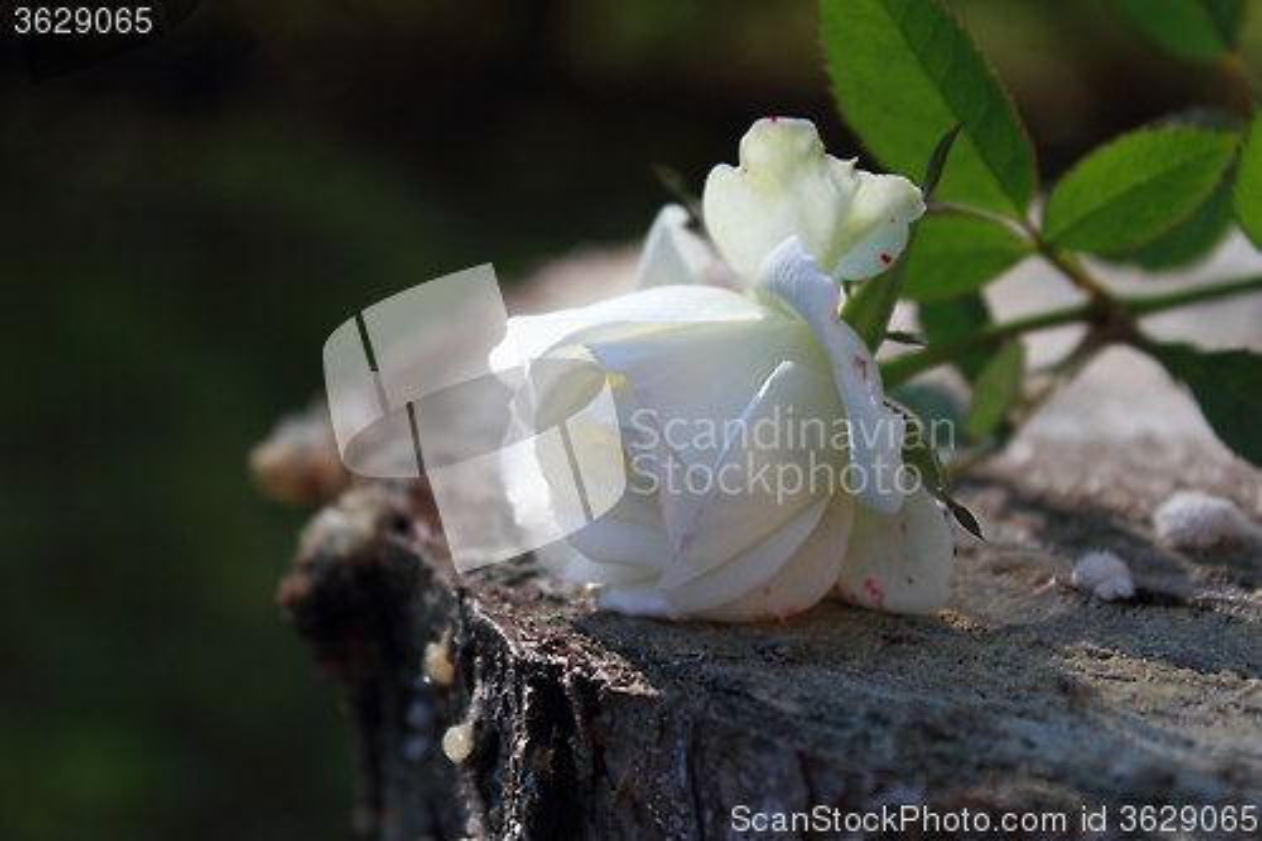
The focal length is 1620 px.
breadth of the white rose located at [740, 407] (inches) = 3
nearer the camera, the white rose located at [740, 407] or the green leaf located at [1137, 188] = white rose
distance between the white rose located at [740, 407] and the green leaf located at [1137, 188] (inches) = 3
